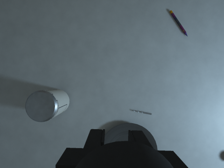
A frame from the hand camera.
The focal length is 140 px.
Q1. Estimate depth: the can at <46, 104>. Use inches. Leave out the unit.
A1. 12.4

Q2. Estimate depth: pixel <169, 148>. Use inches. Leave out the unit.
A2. 17.1

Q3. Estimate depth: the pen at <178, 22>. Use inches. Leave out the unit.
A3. 17.0

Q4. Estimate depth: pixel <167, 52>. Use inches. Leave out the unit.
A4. 17.2

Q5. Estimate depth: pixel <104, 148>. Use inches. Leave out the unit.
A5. 2.6

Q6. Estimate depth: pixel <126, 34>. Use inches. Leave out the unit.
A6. 17.1

